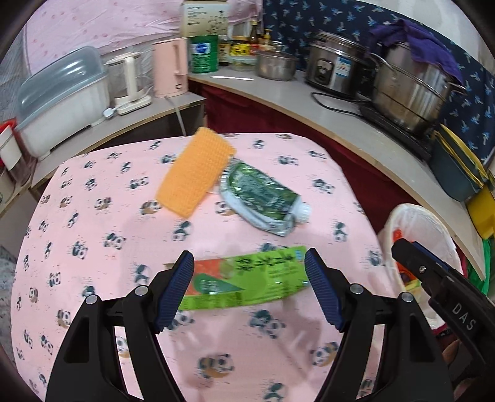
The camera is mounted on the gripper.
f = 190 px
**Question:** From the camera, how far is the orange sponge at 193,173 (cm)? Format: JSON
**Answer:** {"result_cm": 26.2}

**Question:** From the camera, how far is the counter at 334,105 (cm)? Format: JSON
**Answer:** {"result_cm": 52.4}

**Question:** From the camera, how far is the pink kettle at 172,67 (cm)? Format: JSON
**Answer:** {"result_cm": 53.9}

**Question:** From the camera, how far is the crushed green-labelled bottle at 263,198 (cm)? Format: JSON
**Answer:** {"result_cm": 26.3}

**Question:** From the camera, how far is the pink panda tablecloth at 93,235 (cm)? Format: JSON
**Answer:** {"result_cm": 21.4}

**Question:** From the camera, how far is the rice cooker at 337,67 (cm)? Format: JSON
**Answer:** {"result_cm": 51.8}

